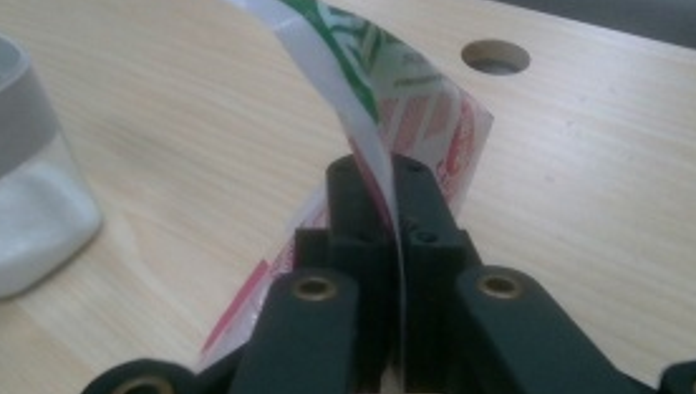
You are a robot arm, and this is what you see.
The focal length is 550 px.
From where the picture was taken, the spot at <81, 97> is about 38.0 centimetres away.
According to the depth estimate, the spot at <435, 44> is 42.1 centimetres from the camera.
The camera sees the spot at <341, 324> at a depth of 6.4 centimetres.
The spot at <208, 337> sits 24.8 centimetres from the camera.
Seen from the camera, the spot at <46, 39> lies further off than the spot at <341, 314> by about 37.1 centimetres.
